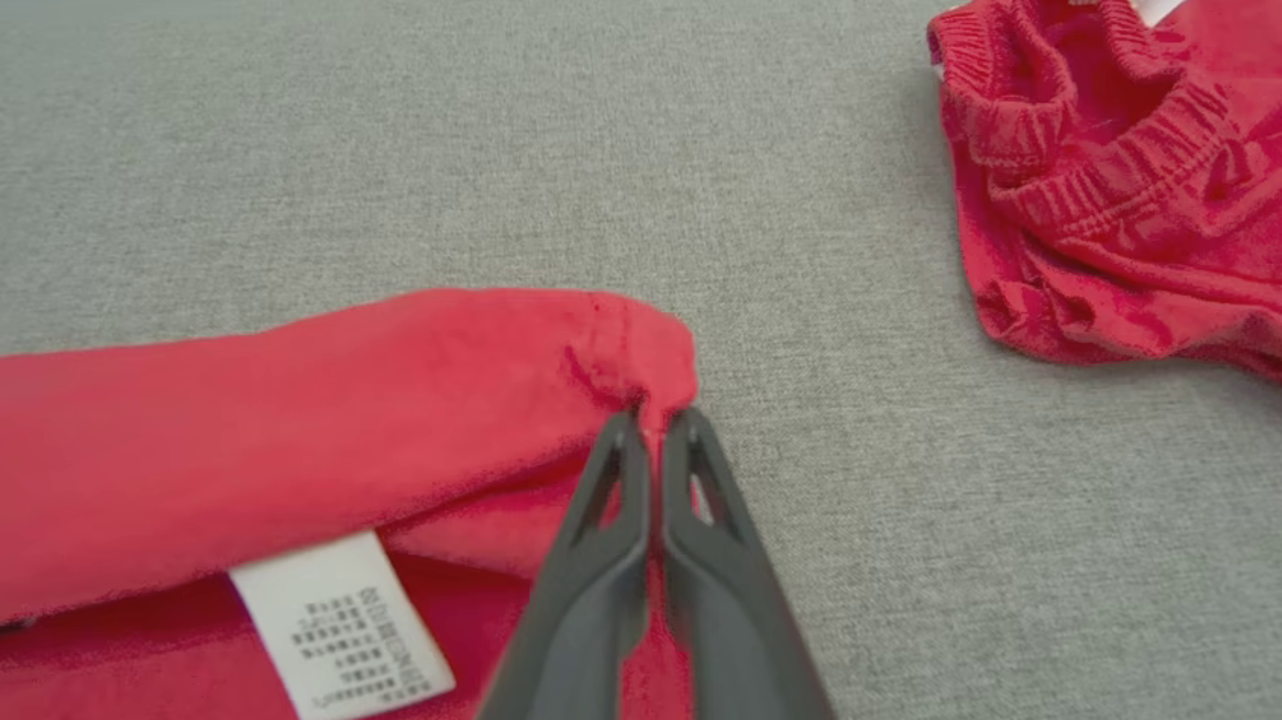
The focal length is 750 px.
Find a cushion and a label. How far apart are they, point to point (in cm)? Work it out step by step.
Cushion: at (263, 131), depth ~ 24.6 cm
Label: at (337, 629), depth ~ 11.4 cm
Offset in the image plane ~ 14.0 cm
Depth offset = 24.6 - 11.4 = 13.2 cm
Distance = sqrt(offset in the image plane**2 + depth offset**2) = sqrt(14.0**2 + 13.2**2) = 19.2 cm
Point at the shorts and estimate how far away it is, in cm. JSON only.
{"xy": [1249, 205], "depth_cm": 17.5}
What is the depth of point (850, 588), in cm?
15.9
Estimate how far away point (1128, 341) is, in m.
0.17
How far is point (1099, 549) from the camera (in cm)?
16.5
